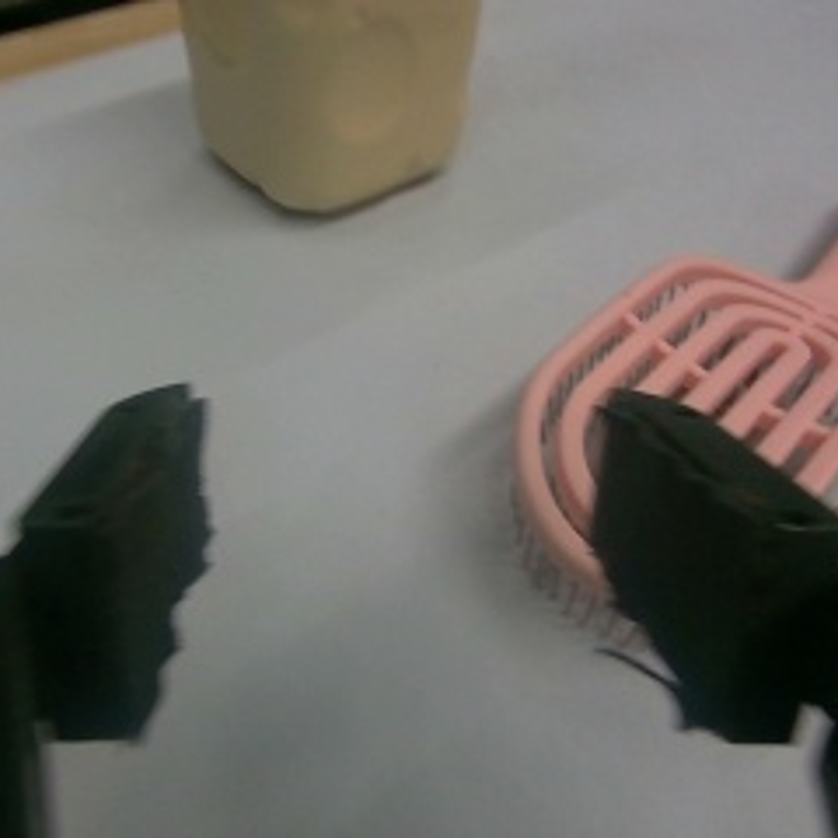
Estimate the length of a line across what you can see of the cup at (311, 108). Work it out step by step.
Real size ≈ 9.8 cm
Endpoints: (193, 108), (466, 108)
Size in the image = 466 - 193 = 273 px
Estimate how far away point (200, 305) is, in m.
0.239
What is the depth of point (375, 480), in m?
0.195
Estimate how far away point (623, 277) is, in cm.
24.9
